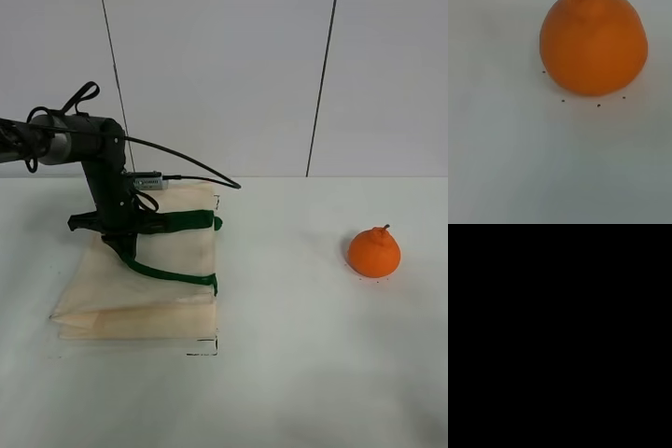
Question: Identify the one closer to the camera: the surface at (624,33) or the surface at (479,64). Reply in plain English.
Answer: For the surface at (624,33) versus the surface at (479,64), closer to the camera is the surface at (624,33).

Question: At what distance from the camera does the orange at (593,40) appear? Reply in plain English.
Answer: The distance between the lens and the orange at (593,40) is 46.4 cm.

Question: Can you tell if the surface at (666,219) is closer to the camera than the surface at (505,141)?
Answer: Yep

